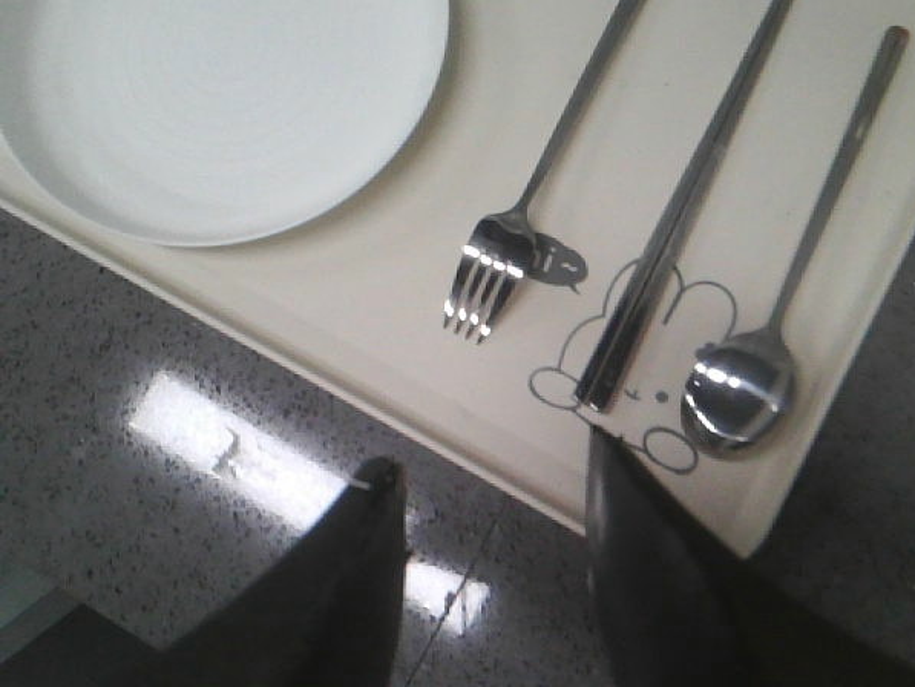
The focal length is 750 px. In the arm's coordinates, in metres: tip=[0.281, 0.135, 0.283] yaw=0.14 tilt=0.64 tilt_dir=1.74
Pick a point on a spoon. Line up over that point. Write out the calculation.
Spoon: at (741, 381)
Where the gripper would land: (516, 513)
Error right in the image: about 0.081 m
Error up in the image: about 0.043 m
Image right, in the arm's axes = (cos(yaw), sin(yaw)) = (cos(0.14), sin(0.14)) = (0.990, 0.140)
Image up, in the arm's axes = (-sin(yaw), cos(yaw)) = (-0.140, 0.990)
Move = error right * image right + error up * image up = 0.081 * (0.990, 0.140) + 0.043 * (-0.140, 0.990) = (0.074, 0.054) m
New position = tip + move = (0.281, 0.135) + (0.074, 0.054) = (0.355, 0.189) m
Length of the move = sqrt(0.074^2 + 0.054^2) = 0.092 m
Lined up before the move (within 0.02 m)? 0.092 >= 0.02, so no
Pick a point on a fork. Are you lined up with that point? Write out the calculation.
Fork: at (498, 258)
Where the gripper would land: (516, 513)
Error right in the image: about -0.003 m
Error up in the image: about 0.093 m
Image right, in the arm's axes = (cos(yaw), sin(yaw)) = (cos(0.14), sin(0.14)) = (0.990, 0.140)
Image up, in the arm's axes = (-sin(yaw), cos(yaw)) = (-0.140, 0.990)
Move = error right * image right + error up * image up = -0.003 * (0.990, 0.140) + 0.093 * (-0.140, 0.990) = (-0.016, 0.092) m
New position = tip + move = (0.281, 0.135) + (-0.016, 0.092) = (0.265, 0.227) m
Length of the move = sqrt((-0.016)^2 + 0.092^2) = 0.093 m
Lined up (within 0.02 m)? 0.093 >= 0.02, so no
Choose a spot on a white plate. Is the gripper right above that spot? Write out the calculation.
White plate: at (195, 97)
Where the gripper would land: (516, 513)
Error right in the image: about -0.127 m
Error up in the image: about 0.168 m
Image right, in the arm's axes = (cos(yaw), sin(yaw)) = (cos(0.14), sin(0.14)) = (0.990, 0.140)
Image up, in the arm's axes = (-sin(yaw), cos(yaw)) = (-0.140, 0.990)
Move = error right * image right + error up * image up = -0.127 * (0.990, 0.140) + 0.168 * (-0.140, 0.990) = (-0.149, 0.149) m
New position = tip + move = (0.281, 0.135) + (-0.149, 0.149) = (0.132, 0.284) m
Length of the move = sqrt((-0.149)^2 + 0.149^2) = 0.211 m
Lined up (within 0.02 m)? 0.211 >= 0.02, so no
